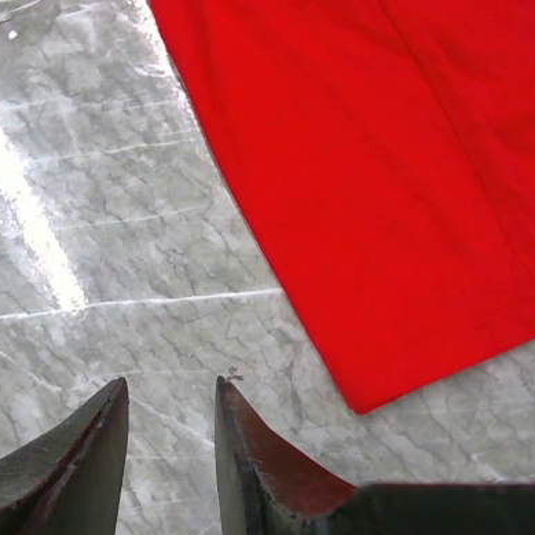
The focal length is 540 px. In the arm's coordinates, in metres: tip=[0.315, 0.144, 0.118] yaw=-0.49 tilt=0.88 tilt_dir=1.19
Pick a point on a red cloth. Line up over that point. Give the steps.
Red cloth: at (414, 150)
Where the gripper would land: (209, 366)
Error right in the image ≈ 0.092 m
Error up in the image ≈ 0.097 m
Image right, in the arm's axes = (cos(yaw), sin(yaw)) = (cos(-0.49), sin(-0.49)) = (0.882, -0.471)
Image up, in the arm's axes = (-sin(yaw), cos(yaw)) = (0.471, 0.882)
Move = error right × image right + error up × image up = 0.092 × (0.882, -0.471) + 0.097 × (0.471, 0.882) = (0.127, 0.042) m
New position = tip + move = (0.315, 0.144) + (0.127, 0.042) = (0.442, 0.186) m
Distance to move = √(0.127² + 0.042²) = 0.134 m
Lined up to begin with (within 0.02 m)? 0.134 ≥ 0.02, so no
